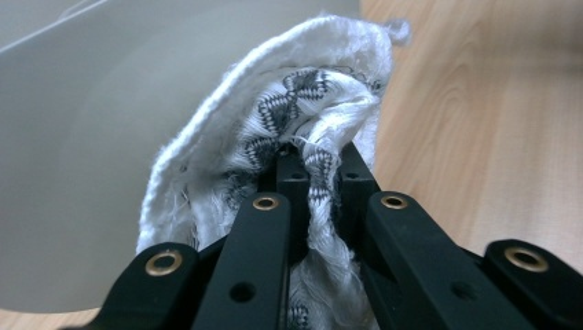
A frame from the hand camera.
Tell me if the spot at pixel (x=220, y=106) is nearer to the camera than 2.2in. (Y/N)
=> N
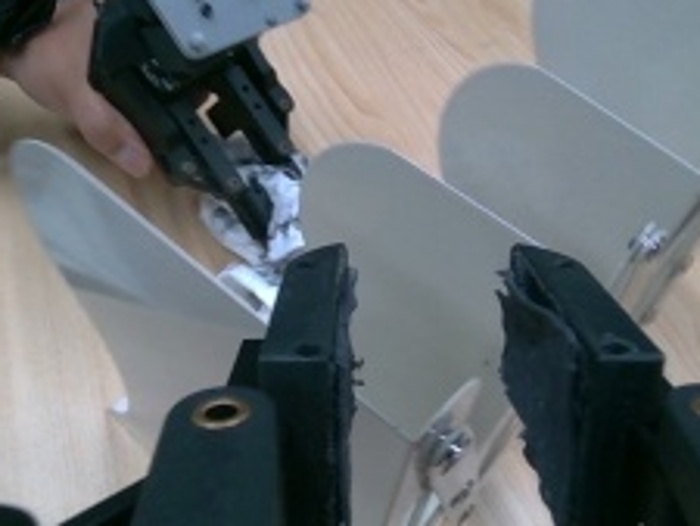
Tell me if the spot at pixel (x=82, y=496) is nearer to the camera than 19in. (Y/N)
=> Y
